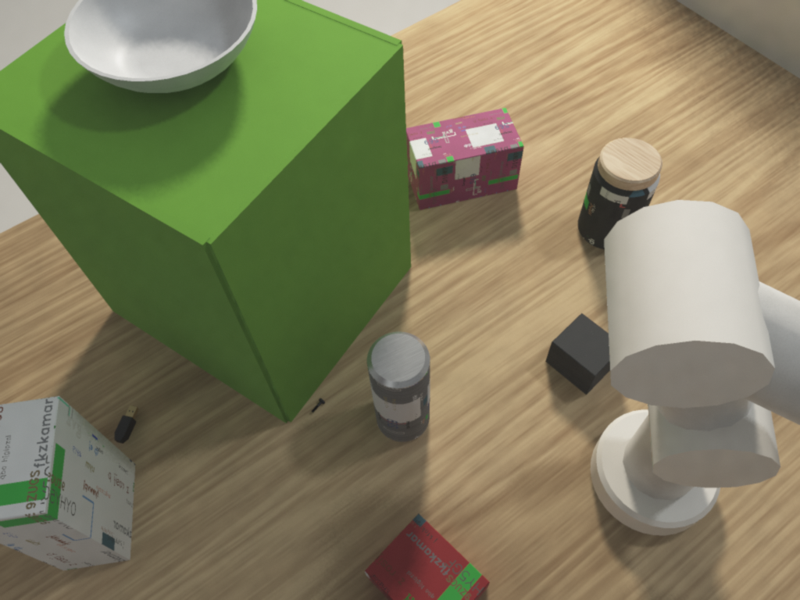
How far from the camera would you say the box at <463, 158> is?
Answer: 77.1 cm.
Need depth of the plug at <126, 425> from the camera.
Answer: 68.4 cm.
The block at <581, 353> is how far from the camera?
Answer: 67.3 cm.
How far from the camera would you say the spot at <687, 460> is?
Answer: 48.3 cm.
